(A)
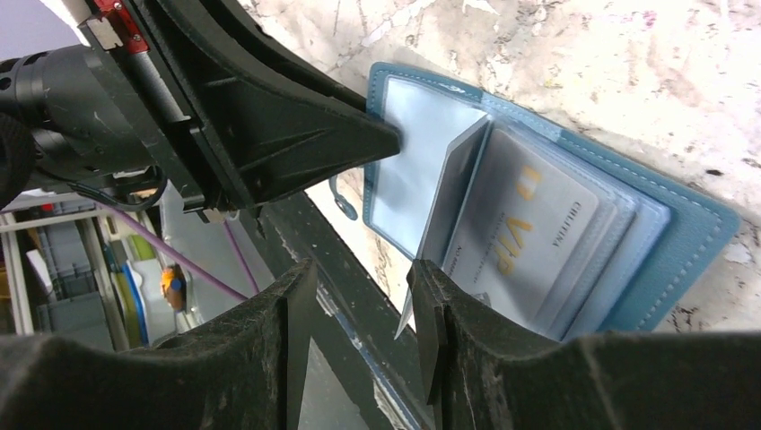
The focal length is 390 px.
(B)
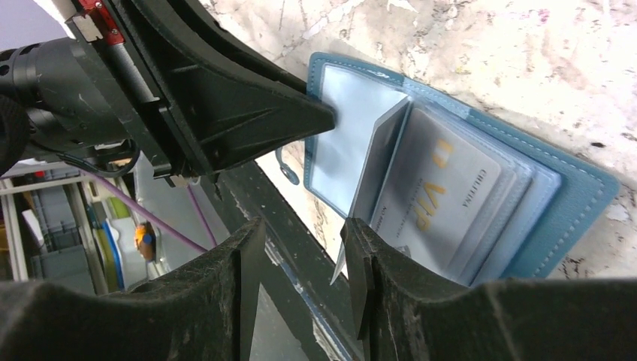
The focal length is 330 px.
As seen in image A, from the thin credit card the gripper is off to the left.
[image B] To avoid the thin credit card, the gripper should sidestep left.
